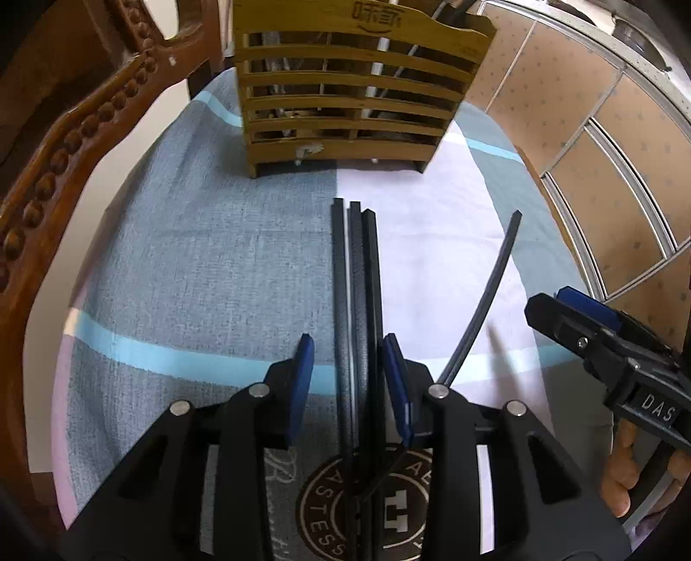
Work out how much farther the spot at [445, 297] lies from the camera than the spot at [372, 344] does. Answer in centimeters. No need to be exact. Answer in JSON. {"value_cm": 2}
Which one is more distant from the lens: the spot at [330, 185] or the spot at [416, 301]? Answer in JSON. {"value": "spot at [330, 185]"}
Next: the spot at [126, 234] or the spot at [313, 439], which is closer to the camera? Answer in JSON. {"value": "spot at [313, 439]"}
Say the depth of the slatted bamboo utensil holder at [350, 95]. Answer in centimeters. No need to be exact. Answer in JSON. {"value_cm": 13}
distance camera the striped cloth at [194, 268]
Answer in centimeters. No need to be exact. Answer in JSON. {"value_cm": 13}
What is the distance between the camera and the spot at [220, 283] (centimeters)? No need to be exact. Answer in JSON. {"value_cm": 13}
Distance between the striped cloth at [194, 268] and the spot at [416, 301] please
Answer in centimeters. No need to be exact. Answer in JSON. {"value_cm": 12}
Next, the distance between the slatted bamboo utensil holder at [350, 95] and the spot at [372, 344]. Answer in centimeters. No need to be exact. Answer in JSON. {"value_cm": 14}
